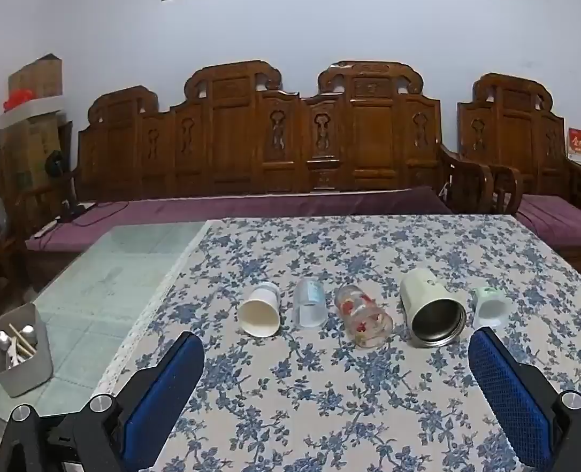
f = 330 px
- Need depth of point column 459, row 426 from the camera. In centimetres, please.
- Estimated at 32.1 cm.
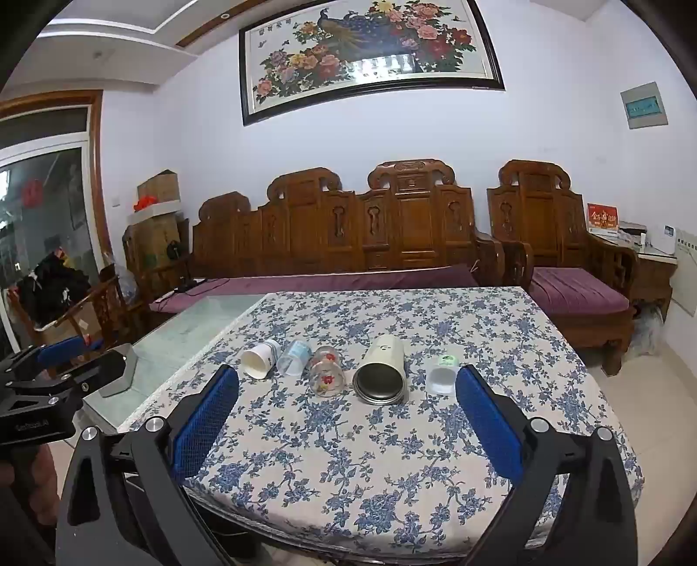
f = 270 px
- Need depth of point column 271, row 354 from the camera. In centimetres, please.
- Estimated at 57.1 cm.
